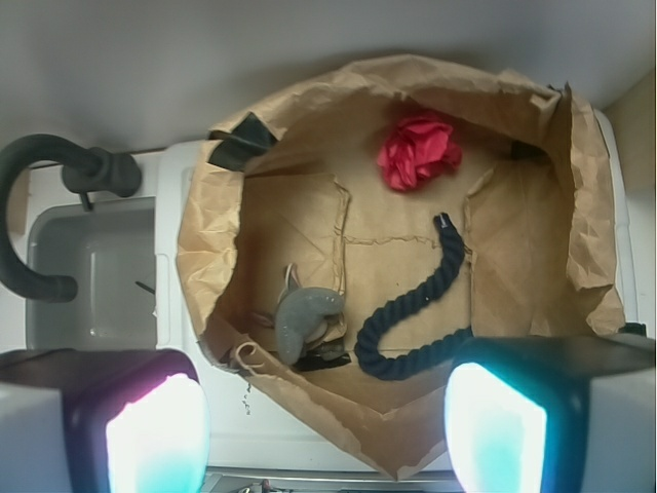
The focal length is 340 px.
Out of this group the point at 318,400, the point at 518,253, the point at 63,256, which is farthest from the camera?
the point at 63,256

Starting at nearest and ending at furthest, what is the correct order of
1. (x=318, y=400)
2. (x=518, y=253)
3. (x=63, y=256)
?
(x=318, y=400) < (x=518, y=253) < (x=63, y=256)

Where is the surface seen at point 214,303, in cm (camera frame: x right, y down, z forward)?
(-5.0, 2.7, 17.3)

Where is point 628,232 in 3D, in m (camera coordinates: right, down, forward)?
(0.268, -0.016, 0.262)

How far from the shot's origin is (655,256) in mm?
258

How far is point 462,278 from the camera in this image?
273 mm

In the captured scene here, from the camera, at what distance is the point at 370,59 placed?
0.22 meters

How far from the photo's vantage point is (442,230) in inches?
10.80

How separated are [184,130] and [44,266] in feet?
0.75

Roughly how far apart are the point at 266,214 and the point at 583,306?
0.766 ft

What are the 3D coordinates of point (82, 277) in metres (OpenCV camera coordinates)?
(-0.278, 0.032, 0.396)

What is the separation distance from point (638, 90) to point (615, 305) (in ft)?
0.66

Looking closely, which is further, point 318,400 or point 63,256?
point 63,256

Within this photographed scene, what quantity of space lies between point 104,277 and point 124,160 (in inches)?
6.36

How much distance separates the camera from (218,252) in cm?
19.3

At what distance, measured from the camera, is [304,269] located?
0.29 m

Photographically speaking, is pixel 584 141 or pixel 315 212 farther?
pixel 315 212

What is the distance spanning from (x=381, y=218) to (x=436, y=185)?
55 mm

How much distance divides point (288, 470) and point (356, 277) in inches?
6.82

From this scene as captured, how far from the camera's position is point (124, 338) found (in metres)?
0.39

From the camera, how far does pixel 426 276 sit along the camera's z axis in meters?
0.28

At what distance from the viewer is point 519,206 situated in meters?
0.27

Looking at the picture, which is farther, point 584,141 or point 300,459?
point 300,459
